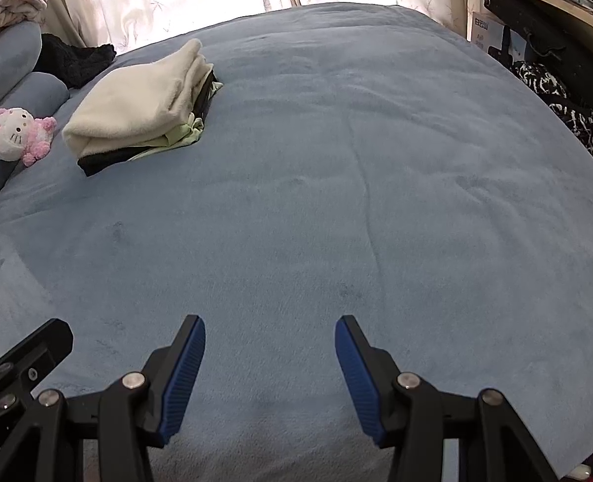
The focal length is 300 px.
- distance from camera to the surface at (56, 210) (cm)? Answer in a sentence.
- The surface at (56, 210) is at a depth of 42 cm.
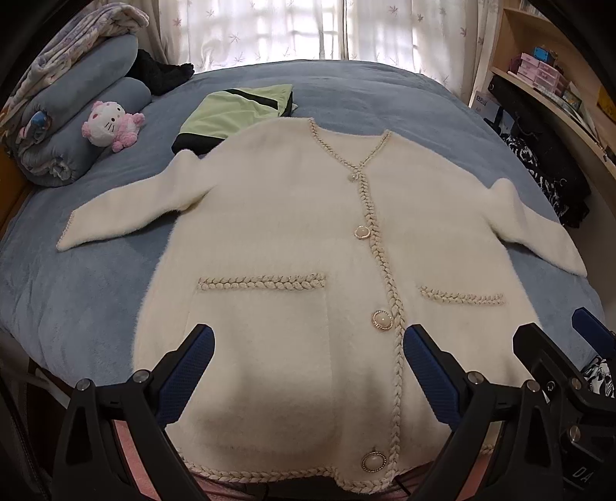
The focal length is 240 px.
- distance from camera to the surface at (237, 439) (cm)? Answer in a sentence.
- The surface at (237, 439) is at a depth of 16 cm.
